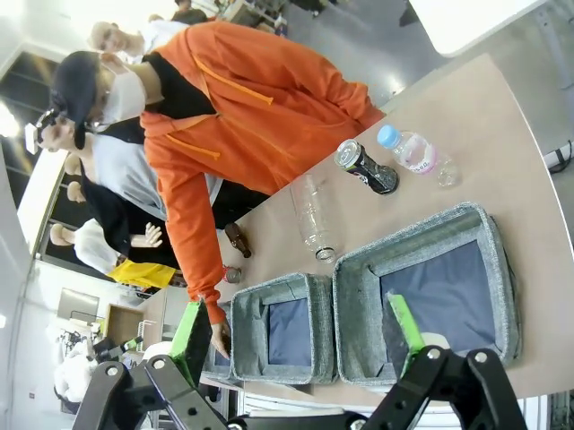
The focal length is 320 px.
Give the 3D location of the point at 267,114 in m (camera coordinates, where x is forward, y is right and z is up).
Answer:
(0.755, -0.048, 0.259)

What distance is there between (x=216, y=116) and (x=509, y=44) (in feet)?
5.116

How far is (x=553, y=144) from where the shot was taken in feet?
3.359

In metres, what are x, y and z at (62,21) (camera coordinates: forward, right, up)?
(3.472, -3.497, 3.103)

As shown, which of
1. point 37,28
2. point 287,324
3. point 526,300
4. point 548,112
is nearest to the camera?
point 526,300

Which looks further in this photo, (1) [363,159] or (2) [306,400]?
(2) [306,400]

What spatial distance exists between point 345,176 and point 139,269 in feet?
6.455

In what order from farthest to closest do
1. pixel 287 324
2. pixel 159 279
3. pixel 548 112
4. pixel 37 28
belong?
pixel 37 28 > pixel 159 279 > pixel 548 112 > pixel 287 324

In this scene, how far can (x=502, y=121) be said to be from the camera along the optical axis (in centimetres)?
44.7

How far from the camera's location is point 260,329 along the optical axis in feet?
2.681

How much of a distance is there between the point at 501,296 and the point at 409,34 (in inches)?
83.32

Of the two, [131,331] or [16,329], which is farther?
[16,329]

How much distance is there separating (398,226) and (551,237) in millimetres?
286

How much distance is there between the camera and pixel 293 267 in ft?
2.675

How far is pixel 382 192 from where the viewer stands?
0.623m

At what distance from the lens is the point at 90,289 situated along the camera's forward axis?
4.712 meters

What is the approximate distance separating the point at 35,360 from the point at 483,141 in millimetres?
5648

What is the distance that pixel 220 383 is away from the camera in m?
0.927

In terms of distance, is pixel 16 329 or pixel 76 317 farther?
pixel 76 317

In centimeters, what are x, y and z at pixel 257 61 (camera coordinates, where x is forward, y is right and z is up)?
(67.6, -6.8, 36.4)

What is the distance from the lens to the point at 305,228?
0.816 m

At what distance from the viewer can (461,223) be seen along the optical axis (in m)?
0.435

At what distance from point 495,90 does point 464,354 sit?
45.1 cm
